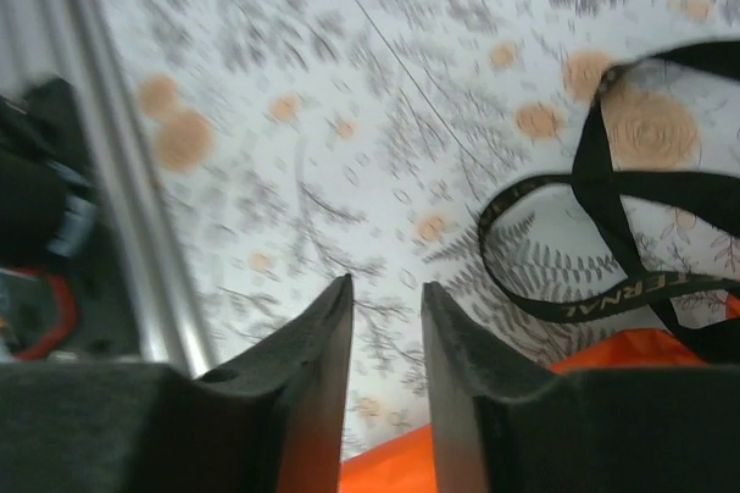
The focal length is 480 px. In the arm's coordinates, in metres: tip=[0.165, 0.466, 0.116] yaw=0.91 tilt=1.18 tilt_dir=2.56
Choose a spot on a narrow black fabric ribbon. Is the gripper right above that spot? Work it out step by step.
Narrow black fabric ribbon: at (733, 204)
Where the gripper would land: (426, 326)
Offset right in the image ≈ 0.151 m
Offset up in the image ≈ 0.055 m
Image right, in the arm's axes = (cos(yaw), sin(yaw)) = (cos(0.91), sin(0.91)) = (0.614, 0.790)
Image up, in the arm's axes = (-sin(yaw), cos(yaw)) = (-0.790, 0.614)
Move = offset right × image right + offset up × image up = 0.151 × (0.614, 0.790) + 0.055 × (-0.790, 0.614) = (0.049, 0.153) m
New position = tip + move = (0.165, 0.466) + (0.049, 0.153) = (0.214, 0.619) m
Length of the move = √(0.049² + 0.153²) = 0.161 m
Lined up (within 0.02 m)? 0.161 ≥ 0.02, so no
